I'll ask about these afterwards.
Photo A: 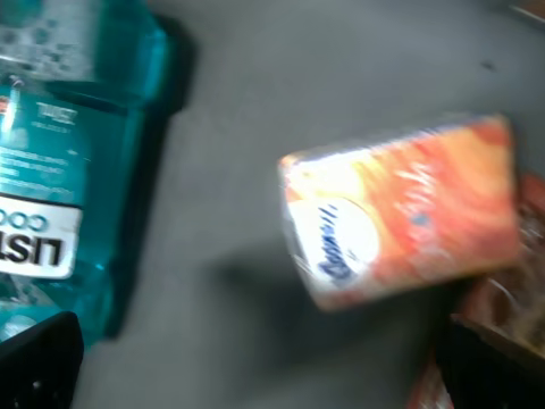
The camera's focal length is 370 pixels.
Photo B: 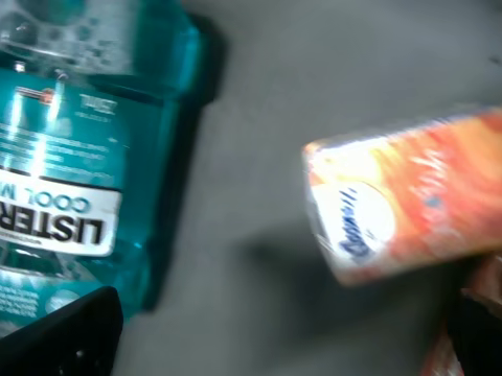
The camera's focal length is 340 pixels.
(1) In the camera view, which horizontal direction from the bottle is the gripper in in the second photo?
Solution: Right.
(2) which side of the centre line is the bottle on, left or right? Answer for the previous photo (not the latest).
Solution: Left.
